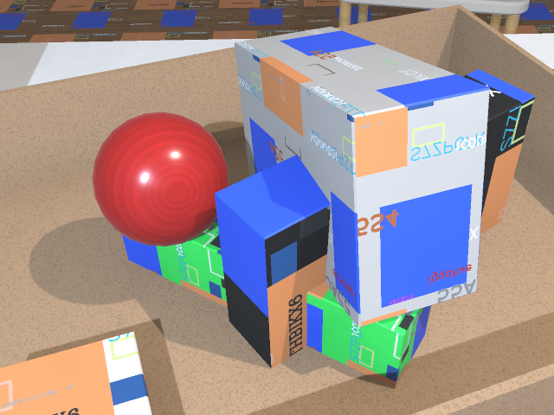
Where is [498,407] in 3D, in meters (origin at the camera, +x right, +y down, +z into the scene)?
(0.083, 0.075, 0.241)

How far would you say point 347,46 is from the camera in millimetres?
344

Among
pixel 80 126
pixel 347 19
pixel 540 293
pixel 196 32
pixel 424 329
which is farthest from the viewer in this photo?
pixel 196 32

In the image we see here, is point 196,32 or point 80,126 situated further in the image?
point 196,32

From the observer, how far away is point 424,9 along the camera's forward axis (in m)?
2.475

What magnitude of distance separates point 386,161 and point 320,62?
3.31 inches

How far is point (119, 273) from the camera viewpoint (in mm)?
386

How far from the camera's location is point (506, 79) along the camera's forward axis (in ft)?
1.486

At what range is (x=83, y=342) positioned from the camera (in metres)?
0.347

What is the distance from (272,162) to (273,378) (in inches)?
4.57

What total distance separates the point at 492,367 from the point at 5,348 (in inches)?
10.06

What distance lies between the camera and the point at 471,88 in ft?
0.858

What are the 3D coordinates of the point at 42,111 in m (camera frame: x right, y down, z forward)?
(-0.154, -0.063, 0.424)

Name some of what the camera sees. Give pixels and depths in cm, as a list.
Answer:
- box (375, 162): 25.6 cm

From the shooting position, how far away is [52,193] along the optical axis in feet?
1.461

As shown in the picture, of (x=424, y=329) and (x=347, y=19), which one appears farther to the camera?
(x=347, y=19)

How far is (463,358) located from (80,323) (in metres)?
0.207

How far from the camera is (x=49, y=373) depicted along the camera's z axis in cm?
30.0
